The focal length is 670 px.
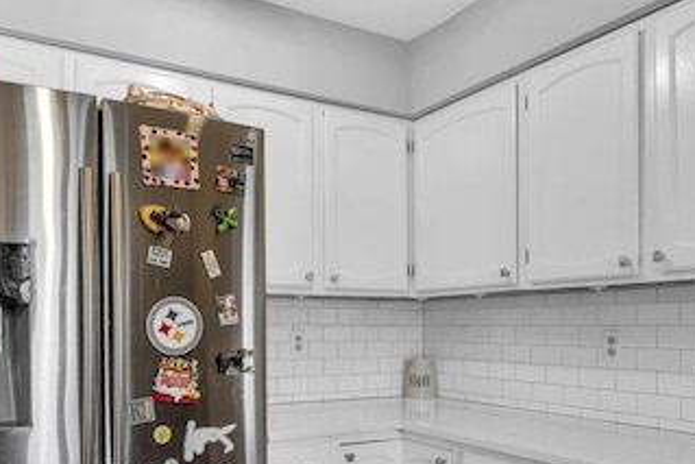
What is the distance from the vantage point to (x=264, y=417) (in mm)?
1780

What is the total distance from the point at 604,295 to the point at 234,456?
1452mm

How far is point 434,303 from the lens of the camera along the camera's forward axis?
3.19 meters

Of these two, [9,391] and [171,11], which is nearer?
[9,391]

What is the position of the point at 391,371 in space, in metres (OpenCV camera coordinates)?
(0.20, 0.66, 3.12)

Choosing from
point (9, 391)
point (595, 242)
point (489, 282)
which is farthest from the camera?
point (489, 282)

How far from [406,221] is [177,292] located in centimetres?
144

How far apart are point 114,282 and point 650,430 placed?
1.75 metres

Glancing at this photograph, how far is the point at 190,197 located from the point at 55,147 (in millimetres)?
338

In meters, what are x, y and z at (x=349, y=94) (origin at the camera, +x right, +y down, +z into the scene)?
(0.01, -0.54, 2.80)

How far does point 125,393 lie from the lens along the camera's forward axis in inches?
61.2

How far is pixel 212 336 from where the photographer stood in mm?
1710

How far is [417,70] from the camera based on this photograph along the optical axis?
2977 millimetres

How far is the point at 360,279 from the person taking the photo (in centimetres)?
274

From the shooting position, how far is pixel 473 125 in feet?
8.73

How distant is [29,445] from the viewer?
1435 millimetres

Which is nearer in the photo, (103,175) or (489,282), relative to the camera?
(103,175)

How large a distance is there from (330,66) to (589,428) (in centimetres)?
168

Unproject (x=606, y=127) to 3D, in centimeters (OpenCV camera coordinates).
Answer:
(79, -31, 214)

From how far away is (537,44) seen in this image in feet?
7.83

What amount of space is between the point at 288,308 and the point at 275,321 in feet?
0.27

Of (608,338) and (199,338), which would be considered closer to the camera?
(199,338)

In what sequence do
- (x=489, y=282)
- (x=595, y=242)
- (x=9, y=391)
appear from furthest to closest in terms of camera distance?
(x=489, y=282), (x=595, y=242), (x=9, y=391)
